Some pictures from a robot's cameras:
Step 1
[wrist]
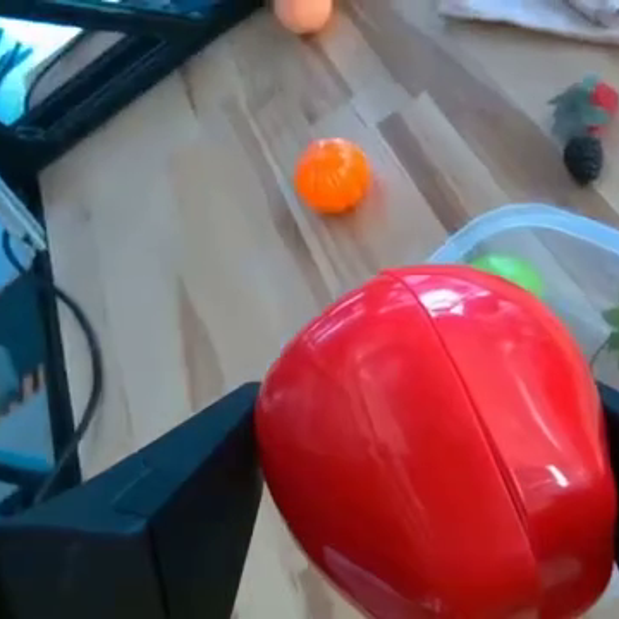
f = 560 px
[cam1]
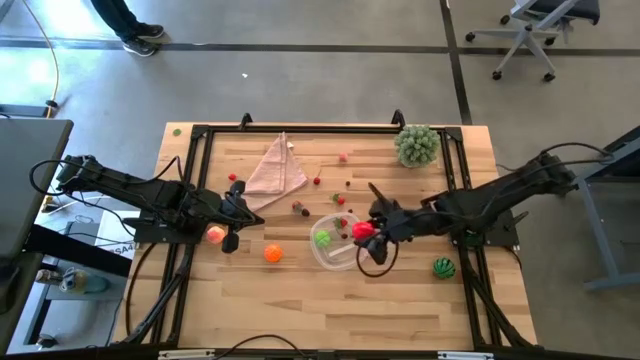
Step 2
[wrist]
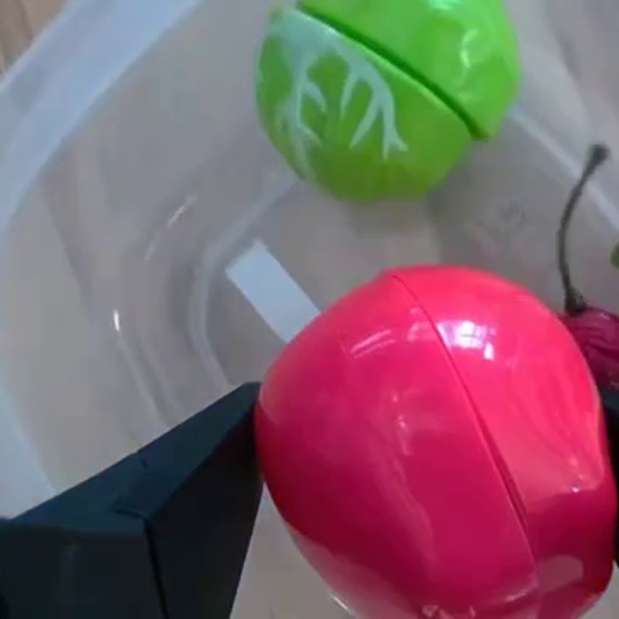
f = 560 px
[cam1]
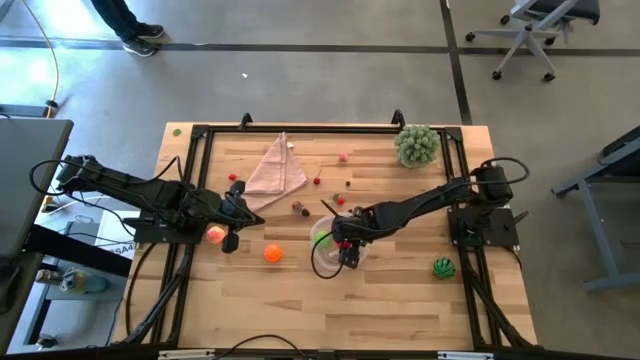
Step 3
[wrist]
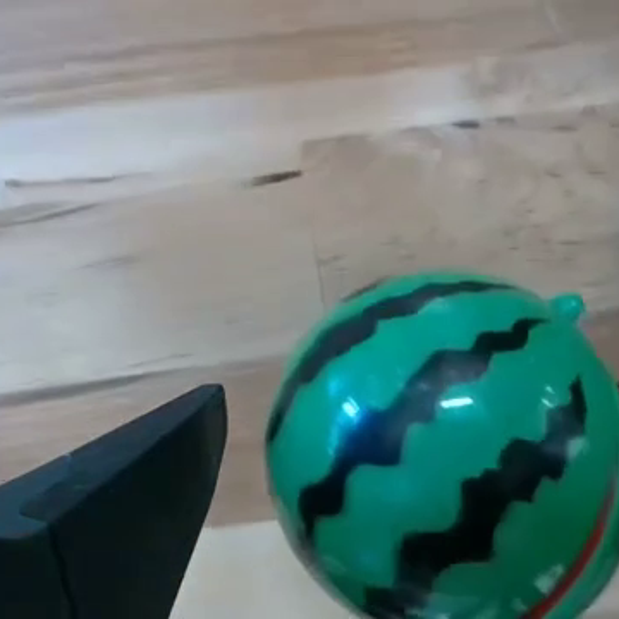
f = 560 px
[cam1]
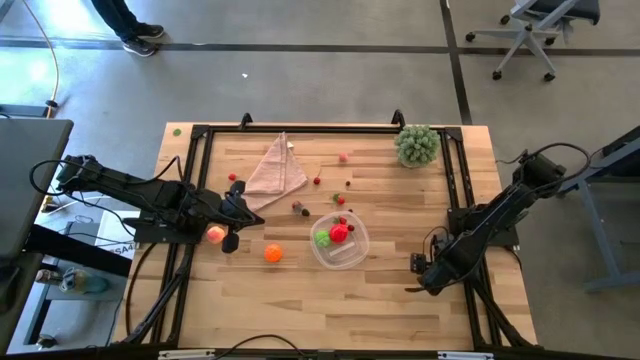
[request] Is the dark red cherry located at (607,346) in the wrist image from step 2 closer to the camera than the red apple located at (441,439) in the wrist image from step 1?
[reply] No
